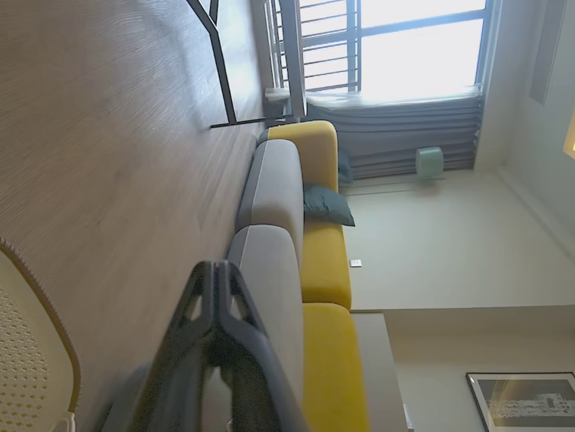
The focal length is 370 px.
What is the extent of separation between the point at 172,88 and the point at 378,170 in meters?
3.19

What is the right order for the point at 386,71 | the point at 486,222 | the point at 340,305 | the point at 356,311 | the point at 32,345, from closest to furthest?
the point at 32,345 → the point at 340,305 → the point at 356,311 → the point at 486,222 → the point at 386,71

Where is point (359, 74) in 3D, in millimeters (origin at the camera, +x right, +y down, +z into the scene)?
(705, -1432, 3918)

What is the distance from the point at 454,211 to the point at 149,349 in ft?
10.69

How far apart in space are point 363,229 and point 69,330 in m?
2.96

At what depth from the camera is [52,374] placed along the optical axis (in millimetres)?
463

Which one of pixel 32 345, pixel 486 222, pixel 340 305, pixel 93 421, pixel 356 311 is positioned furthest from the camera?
pixel 486 222

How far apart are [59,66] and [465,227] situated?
336.3 cm

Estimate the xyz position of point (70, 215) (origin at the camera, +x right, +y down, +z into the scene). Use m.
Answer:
(-0.445, -0.003, 0.700)

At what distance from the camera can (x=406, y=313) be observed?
2.69m

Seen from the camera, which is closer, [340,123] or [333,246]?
[333,246]

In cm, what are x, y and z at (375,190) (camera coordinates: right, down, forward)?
(88.5, -26.5, 400.0)

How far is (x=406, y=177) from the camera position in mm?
4214

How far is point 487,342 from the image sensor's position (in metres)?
2.84

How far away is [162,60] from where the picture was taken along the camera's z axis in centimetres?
124.5

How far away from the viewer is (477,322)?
275.6cm

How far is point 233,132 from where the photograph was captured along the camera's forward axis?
7.393 ft

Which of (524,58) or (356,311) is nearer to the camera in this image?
(356,311)

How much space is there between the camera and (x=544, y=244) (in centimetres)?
314.7

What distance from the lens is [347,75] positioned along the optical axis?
3.95 m

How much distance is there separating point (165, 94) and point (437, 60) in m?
3.34

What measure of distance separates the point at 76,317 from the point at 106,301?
0.359ft

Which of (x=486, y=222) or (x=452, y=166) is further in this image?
(x=452, y=166)
